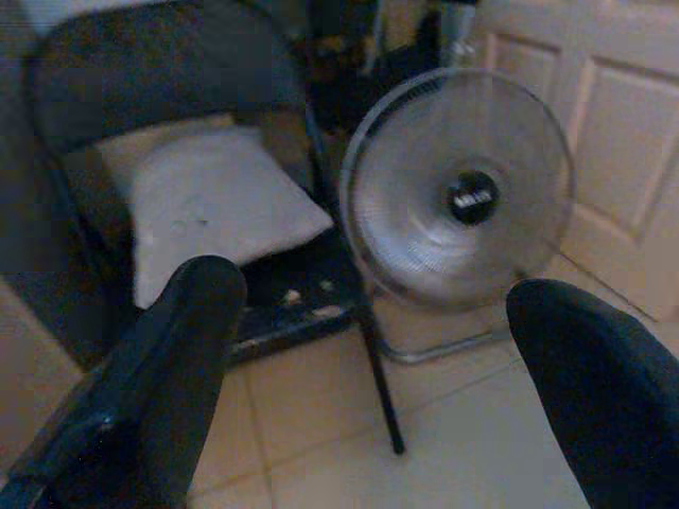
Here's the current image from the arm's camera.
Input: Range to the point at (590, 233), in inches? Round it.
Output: 38
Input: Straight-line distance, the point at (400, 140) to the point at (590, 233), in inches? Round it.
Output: 22
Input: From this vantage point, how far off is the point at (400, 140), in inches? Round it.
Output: 28
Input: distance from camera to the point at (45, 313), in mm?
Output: 530
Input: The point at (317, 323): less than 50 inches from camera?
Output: Yep.
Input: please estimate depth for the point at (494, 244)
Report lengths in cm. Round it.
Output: 78
